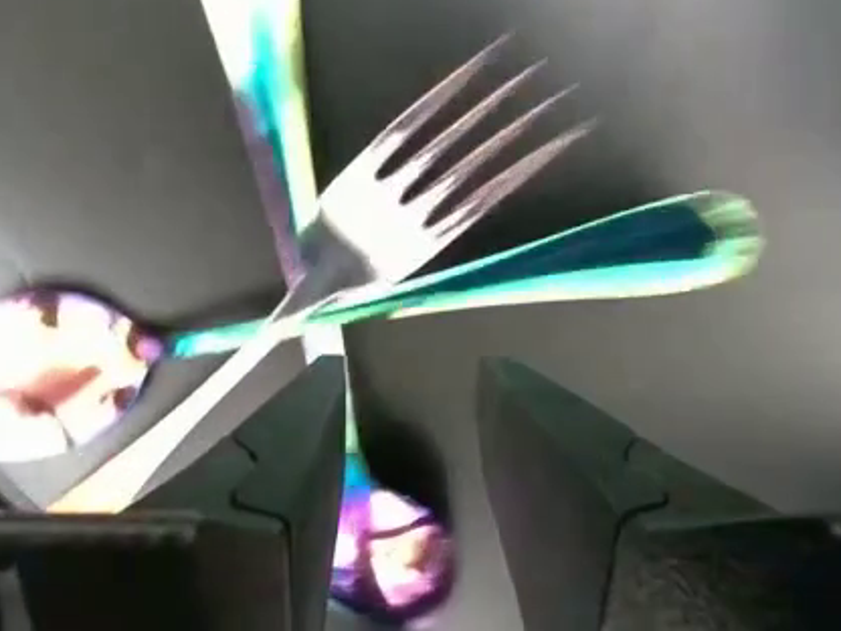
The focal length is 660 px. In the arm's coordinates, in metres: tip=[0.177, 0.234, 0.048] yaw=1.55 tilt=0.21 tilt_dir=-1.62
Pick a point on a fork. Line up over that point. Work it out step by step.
Fork: pixel (381, 229)
Where the gripper would land: (438, 274)
Offset right in the picture ≈ -0.014 m
Offset up in the picture ≈ 0.011 m
Picture right, in the arm's axes = (cos(yaw), sin(yaw)) = (cos(1.55), sin(1.55)) = (0.021, 1.000)
Picture up, in the arm's axes = (-sin(yaw), cos(yaw)) = (-1.000, 0.021)
Move = offset right × picture right + offset up × picture up = -0.014 × (0.021, 1.000) + 0.011 × (-1.000, 0.021) = (-0.011, -0.014) m
Target = tip + move = (0.177, 0.234) + (-0.011, -0.014) = (0.166, 0.220) m
Distance to move = √((-0.011)² + (-0.014)²) = 0.018 m
Lined up already (within 0.02 m)? 0.018 < 0.02, so yes
